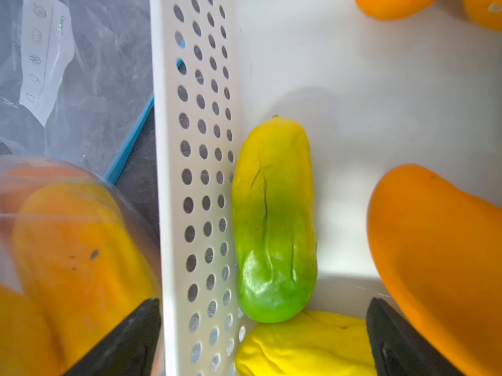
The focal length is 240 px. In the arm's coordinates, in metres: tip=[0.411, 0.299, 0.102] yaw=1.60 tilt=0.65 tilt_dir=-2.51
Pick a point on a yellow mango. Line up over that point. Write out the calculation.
Yellow mango: pixel (307, 355)
Where the gripper would land: (290, 283)
Offset right in the picture ≈ 0.008 m
Offset up in the picture ≈ -0.036 m
Picture right, in the arm's axes = (cos(yaw), sin(yaw)) = (cos(1.60), sin(1.60)) = (-0.029, 1.000)
Picture up, in the arm's axes = (-sin(yaw), cos(yaw)) = (-1.000, -0.029)
Move = offset right × picture right + offset up × picture up = 0.008 × (-0.029, 1.000) + (-0.036) × (-1.000, -0.029) = (0.036, 0.009) m
New position = tip + move = (0.411, 0.299) + (0.036, 0.009) = (0.447, 0.308) m
Distance to move = √(0.036² + 0.009²) = 0.037 m
Lined up before the move (within 0.02 m)? 0.037 ≥ 0.02, so no
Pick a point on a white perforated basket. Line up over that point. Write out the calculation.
White perforated basket: pixel (198, 156)
Where the gripper would land: (290, 283)
Offset right in the picture ≈ -0.049 m
Offset up in the picture ≈ 0.065 m
Picture right, in the arm's axes = (cos(yaw), sin(yaw)) = (cos(1.60), sin(1.60)) = (-0.029, 1.000)
Picture up, in the arm's axes = (-sin(yaw), cos(yaw)) = (-1.000, -0.029)
Move = offset right × picture right + offset up × picture up = -0.049 × (-0.029, 1.000) + 0.065 × (-1.000, -0.029) = (-0.064, -0.051) m
New position = tip + move = (0.411, 0.299) + (-0.064, -0.051) = (0.347, 0.248) m
Distance to move = √((-0.064)² + (-0.051)²) = 0.082 m
Lined up before the move (within 0.02 m)? 0.082 ≥ 0.02, so no
